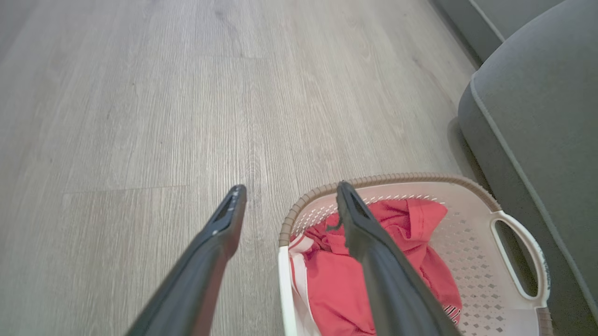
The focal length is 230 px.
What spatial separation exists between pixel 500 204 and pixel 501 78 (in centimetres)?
23.6

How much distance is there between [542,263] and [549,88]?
10.57 inches

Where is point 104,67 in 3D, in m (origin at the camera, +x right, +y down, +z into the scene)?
(-0.395, -0.189, 0.452)

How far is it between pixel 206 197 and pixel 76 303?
0.701 ft

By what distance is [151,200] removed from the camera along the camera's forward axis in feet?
1.18

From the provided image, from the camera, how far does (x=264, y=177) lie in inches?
16.30

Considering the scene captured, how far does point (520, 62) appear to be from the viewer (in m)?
0.37

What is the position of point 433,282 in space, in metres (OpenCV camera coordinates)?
(0.209, 0.189, 0.339)

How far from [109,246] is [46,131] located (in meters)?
0.24

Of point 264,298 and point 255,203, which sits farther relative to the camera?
point 255,203

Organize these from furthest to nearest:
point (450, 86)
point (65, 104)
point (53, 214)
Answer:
1. point (450, 86)
2. point (65, 104)
3. point (53, 214)

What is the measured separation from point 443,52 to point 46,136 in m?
1.01

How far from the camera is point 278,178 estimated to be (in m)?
0.42

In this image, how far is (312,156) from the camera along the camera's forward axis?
45.2cm

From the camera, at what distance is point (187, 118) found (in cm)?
43.7

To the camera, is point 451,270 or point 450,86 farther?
point 450,86

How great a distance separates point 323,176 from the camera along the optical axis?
436 mm

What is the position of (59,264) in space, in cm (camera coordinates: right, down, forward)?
(-33.2, 14.7, 30.0)

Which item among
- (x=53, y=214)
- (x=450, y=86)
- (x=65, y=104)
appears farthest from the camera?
(x=450, y=86)

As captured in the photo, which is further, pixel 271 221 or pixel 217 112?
pixel 217 112

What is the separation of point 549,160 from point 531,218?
0.10 m

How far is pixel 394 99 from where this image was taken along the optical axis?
0.57 m

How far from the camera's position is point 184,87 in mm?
468
